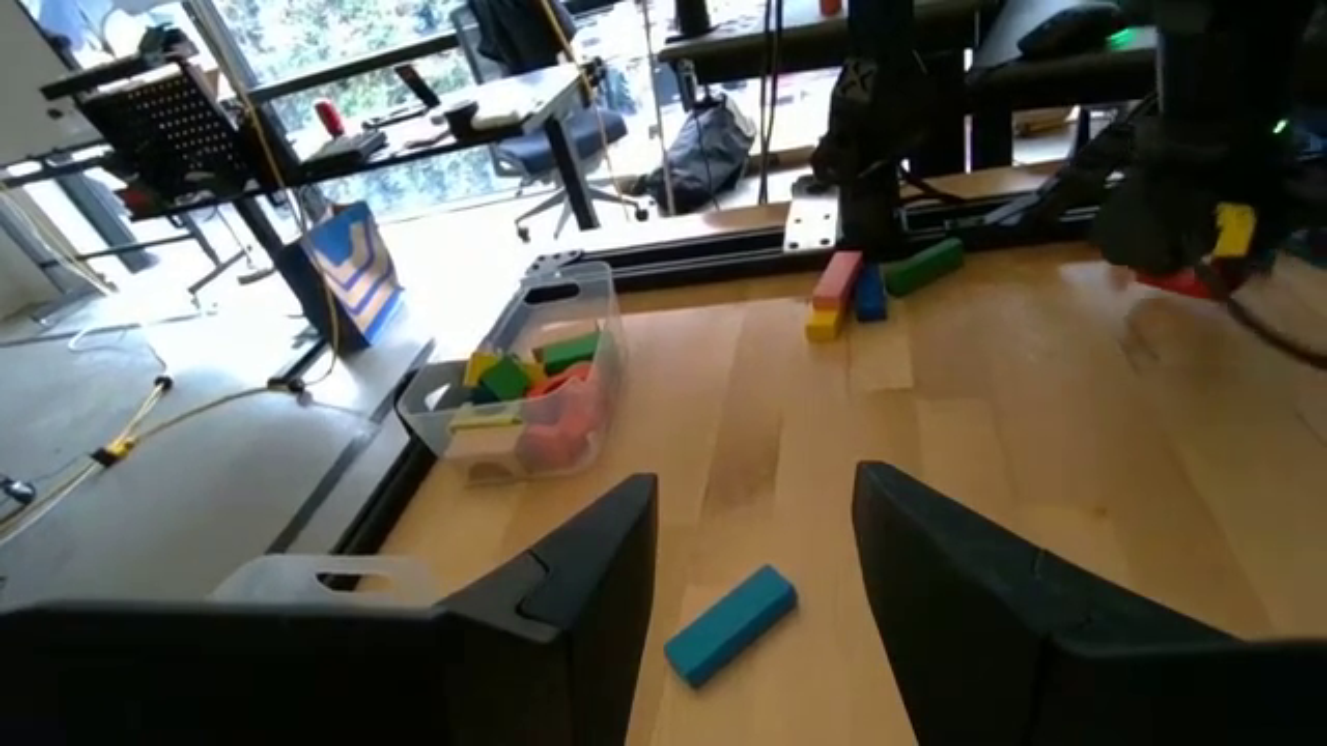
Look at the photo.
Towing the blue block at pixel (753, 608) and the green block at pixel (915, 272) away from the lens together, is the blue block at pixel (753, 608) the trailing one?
yes
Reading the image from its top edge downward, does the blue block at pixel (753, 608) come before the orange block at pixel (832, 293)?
no
